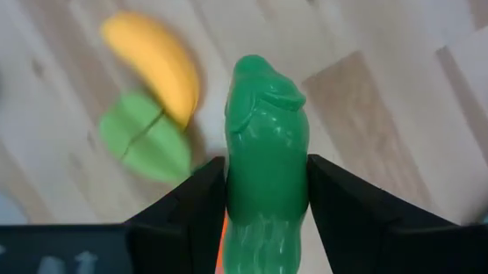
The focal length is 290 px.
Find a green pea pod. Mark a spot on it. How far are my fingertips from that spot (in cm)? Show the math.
Where the fingertips would meet: pixel (265, 168), depth ≈ 11.0 cm
Green pea pod: pixel (266, 126), depth ≈ 9.0 cm
Ahead = object depth − fingertip depth = 9.0 − 11.0 = -2.0 cm
Right of the fingertips ≈ -0.1 cm
Down from the fingertips ≈ -1.7 cm
Total distance = √(ahead² + right² + down²) = √((-2.0)² + (-0.1)² + (-1.7)²) = 2.6 cm
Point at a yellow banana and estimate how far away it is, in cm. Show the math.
Pixel: (145, 45)
Edge pixels: (118, 14), (196, 103)
Size in pixels = √((196 − 118)² + (103 − 14)²) = 118 px
Actual size ≈ 8.4 cm
Depth = focal length × actual size / size in pixels = 290 × 8.4 / 118 = 20.6 cm
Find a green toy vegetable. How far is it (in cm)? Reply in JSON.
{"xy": [143, 138], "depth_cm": 20.2}
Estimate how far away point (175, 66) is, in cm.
19.6
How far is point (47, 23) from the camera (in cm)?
23.3
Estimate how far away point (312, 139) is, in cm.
21.9
